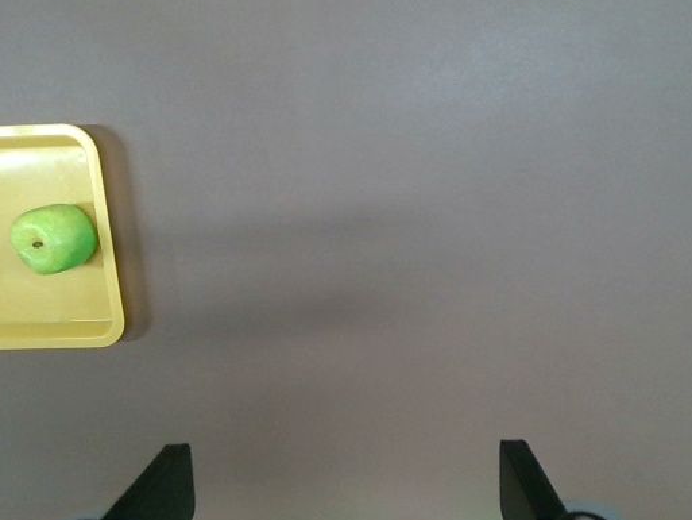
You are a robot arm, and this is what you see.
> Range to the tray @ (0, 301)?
roughly 68.0 centimeters
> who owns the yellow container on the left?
can't tell from the photo
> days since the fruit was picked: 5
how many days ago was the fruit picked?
5 days
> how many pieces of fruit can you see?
just one
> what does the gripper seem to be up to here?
probably picking or placing fruit
